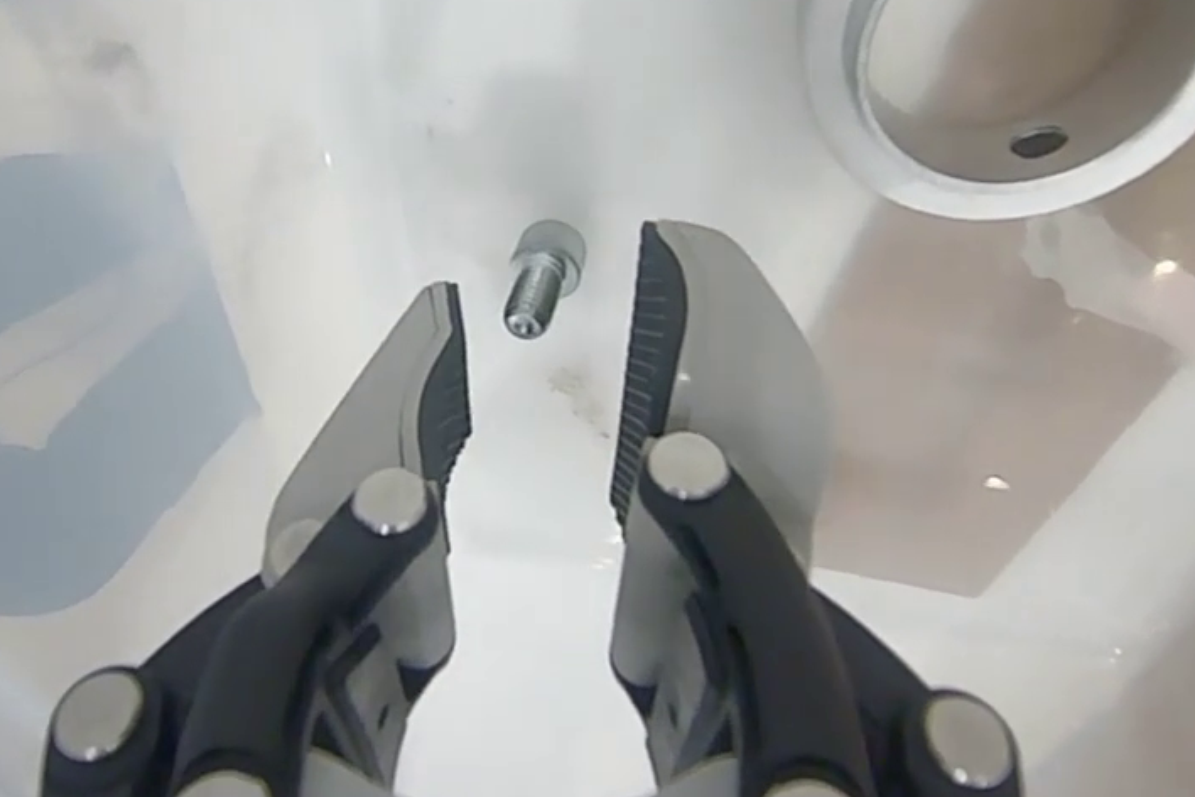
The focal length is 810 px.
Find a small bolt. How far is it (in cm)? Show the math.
Position in the image: (534, 277)
Edge pixels: (528, 340), (558, 220)
Span in pixels = √((558 − 528)² + (340 − 220)²) = 124 px
Physical span ≈ 2.2 cm
Depth = focal length × physical span / span in pixels = 810 × 2.2 / 124 = 14.4 cm
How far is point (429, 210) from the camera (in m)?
0.14
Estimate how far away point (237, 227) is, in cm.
15.2
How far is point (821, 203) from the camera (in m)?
0.13
